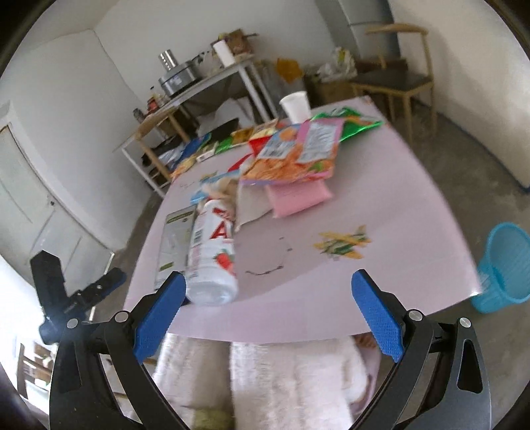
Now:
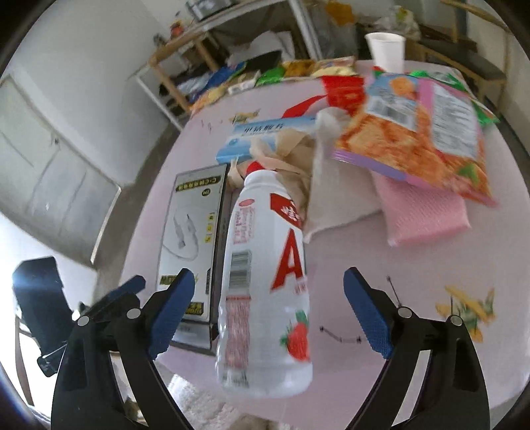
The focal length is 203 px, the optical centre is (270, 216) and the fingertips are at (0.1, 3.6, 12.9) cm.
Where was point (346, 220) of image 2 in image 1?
[257, 216]
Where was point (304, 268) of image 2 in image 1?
[228, 235]
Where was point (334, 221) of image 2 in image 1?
[250, 218]
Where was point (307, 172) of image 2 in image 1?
[235, 197]
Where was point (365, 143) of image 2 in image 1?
[254, 173]
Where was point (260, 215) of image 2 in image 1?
[207, 216]
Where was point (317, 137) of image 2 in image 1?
[240, 178]
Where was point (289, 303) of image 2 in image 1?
[218, 244]
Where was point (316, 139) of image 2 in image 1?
[239, 179]
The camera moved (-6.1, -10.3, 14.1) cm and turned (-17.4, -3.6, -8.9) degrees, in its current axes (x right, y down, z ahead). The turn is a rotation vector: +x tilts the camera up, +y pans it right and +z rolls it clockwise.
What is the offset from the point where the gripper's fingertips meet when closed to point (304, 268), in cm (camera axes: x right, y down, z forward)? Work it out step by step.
Match in image 1: (228, 235)
Lens distortion: small
Without the rotation = (228, 235) rotated by (17.4, 3.6, 8.9) degrees = (243, 167)
Parallax in y = 167 − 268 = -101 px
Pixels from centre = 167 − 216 = -49 px
Depth = (focal length × move down − pixels from centre × move ahead) / parallax = (203 × (-10.3) − (-49) × 14.1) / (-101) = (-2090.9 − (-690.9)) / (-101) = -1400 / (-101) = 13.9 cm
Right of the camera ≈ 2.4 cm
Down from the camera ≈ 3.7 cm
From the fingertips = (right, down, depth) − fingertips = (2.4, 3.7, 13.9) − (0.1, 3.6, 12.9) = (2.3, 0.1, 1.0) cm
Would the fingertips close on that exact spot? maybe
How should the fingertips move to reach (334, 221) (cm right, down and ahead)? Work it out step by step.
Match in image 1: (250, 218)
Lens distortion: small
Without the rotation = (250, 218) rotated by (17.4, 3.6, 8.9) degrees = (267, 153)
Parallax in y = 153 − 221 = -68 px
Pixels from centre = 153 − 216 = -63 px
Depth = (focal length × move down − pixels from centre × move ahead) / parallax = (203 × (-10.3) − (-63) × 14.1) / (-68) = (-2090.9 − (-888.3)) / (-68) = -1202.6 / (-68) = 17.7 cm
Right of the camera ≈ 5.8 cm
Down from the camera ≈ 0.4 cm
From the fingertips = (right, down, depth) − fingertips = (5.8, 0.4, 17.7) − (0.1, 3.6, 12.9) = (5.7, -3.2, 4.8) cm
Would the fingertips close on that exact spot? no
